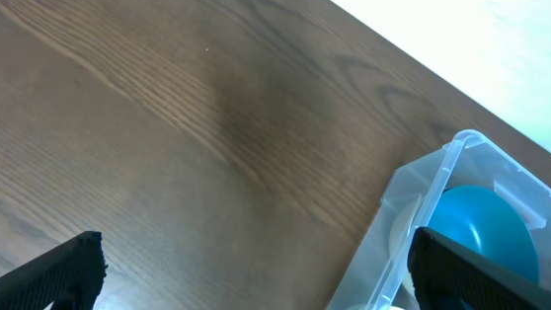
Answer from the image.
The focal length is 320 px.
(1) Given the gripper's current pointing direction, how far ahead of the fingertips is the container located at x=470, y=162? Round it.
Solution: 28 centimetres more.
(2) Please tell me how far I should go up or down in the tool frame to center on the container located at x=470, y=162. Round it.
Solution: It's 14 centimetres down.
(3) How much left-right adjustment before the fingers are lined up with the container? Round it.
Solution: Best guess: 28 centimetres to the right.
